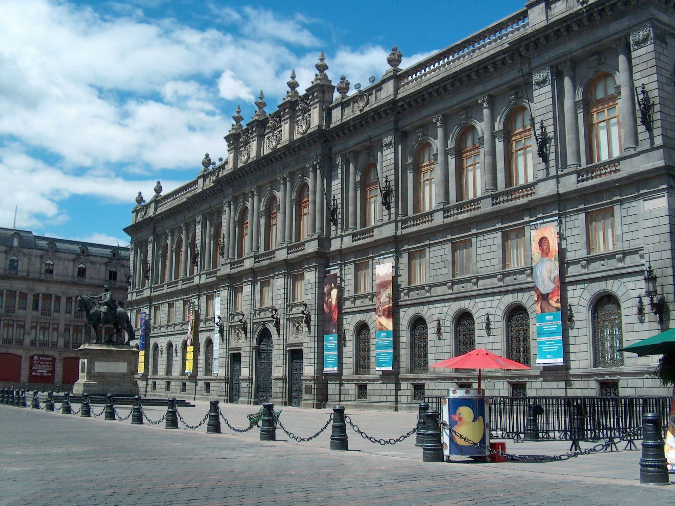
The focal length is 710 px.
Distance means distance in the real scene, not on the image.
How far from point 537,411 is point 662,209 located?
10.2 metres

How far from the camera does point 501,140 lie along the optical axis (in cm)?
3334

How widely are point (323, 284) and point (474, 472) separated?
29.3m

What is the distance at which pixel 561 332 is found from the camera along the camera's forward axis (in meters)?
28.8

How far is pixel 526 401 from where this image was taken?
25.0 metres

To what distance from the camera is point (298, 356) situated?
4434 cm

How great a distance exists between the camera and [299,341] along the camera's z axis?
43875mm

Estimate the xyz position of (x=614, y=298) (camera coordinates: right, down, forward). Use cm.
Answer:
(1081, 178, 2758)

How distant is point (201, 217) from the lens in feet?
194

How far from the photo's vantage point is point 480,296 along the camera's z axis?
108ft

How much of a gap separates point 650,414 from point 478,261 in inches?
841

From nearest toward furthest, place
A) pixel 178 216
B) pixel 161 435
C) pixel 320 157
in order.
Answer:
pixel 161 435 → pixel 320 157 → pixel 178 216

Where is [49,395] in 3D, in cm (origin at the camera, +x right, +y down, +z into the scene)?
(-1540, 764, 3775)

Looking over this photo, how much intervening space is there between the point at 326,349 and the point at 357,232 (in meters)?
7.16

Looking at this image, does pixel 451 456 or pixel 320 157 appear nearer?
pixel 451 456

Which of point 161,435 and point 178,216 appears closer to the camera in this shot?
point 161,435

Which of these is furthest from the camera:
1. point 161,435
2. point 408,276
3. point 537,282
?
point 408,276

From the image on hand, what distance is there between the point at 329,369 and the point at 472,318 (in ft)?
35.8

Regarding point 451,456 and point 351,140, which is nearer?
point 451,456

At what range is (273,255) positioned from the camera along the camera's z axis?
47875 mm

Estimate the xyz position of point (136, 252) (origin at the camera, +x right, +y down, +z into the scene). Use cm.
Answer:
(-2006, -7, 7062)

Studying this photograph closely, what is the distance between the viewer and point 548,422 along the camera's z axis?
75.4ft

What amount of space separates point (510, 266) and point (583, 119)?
7.09 m
